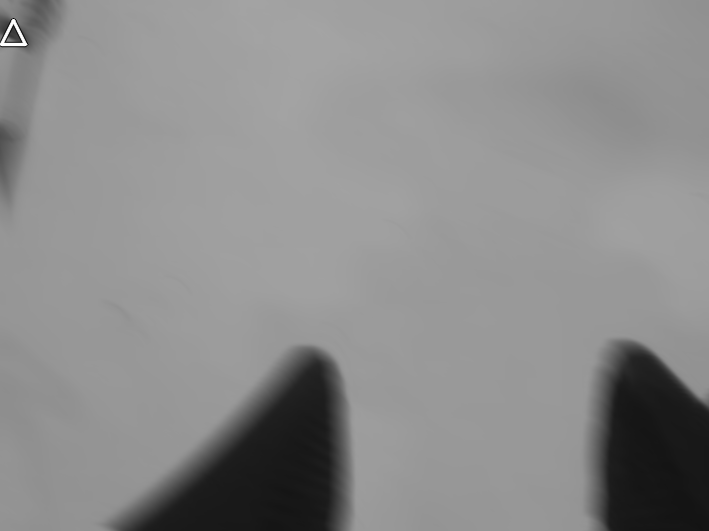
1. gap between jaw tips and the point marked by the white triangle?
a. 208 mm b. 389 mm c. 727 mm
a
